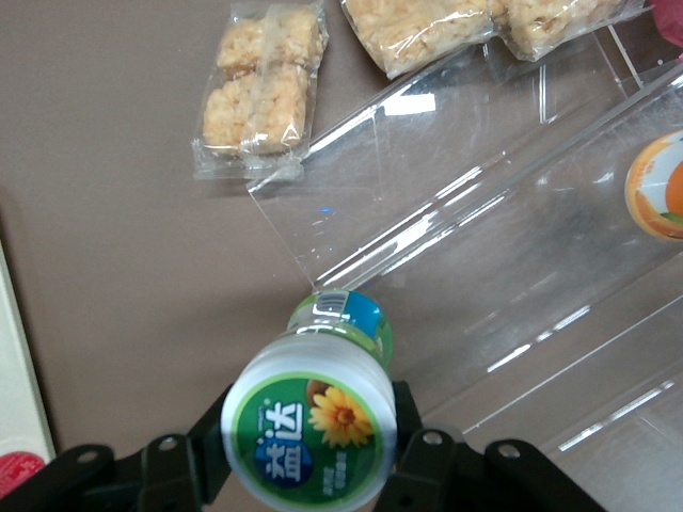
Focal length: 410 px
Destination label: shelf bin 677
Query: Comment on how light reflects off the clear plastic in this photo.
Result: The clear plastic shows bright white streaks and glare from overhead light.
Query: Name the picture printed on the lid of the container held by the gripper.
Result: A yellow flower
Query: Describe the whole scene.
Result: A black gripper holds a white container with a green label above a grey-brown surface. Clear plastic trays or dividers cover the right side, and pale, crispy-looking snacks in clear wrappers lie near the top. Part of a round orange and white item shows at the right edge.
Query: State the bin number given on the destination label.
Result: The destination label gives bin number 677.
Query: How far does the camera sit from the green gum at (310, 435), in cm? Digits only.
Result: 11.8
